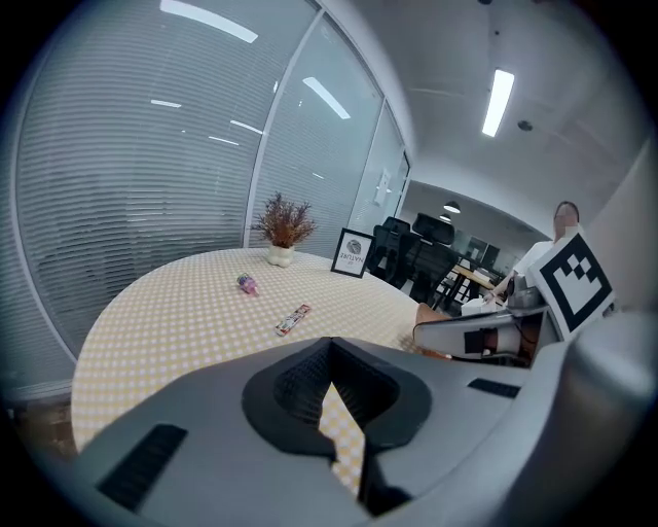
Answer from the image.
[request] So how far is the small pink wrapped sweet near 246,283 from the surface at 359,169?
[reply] roughly 57.5 inches
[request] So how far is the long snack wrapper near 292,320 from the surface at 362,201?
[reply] roughly 63.5 inches
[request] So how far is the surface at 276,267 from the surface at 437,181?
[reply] roughly 139.4 inches
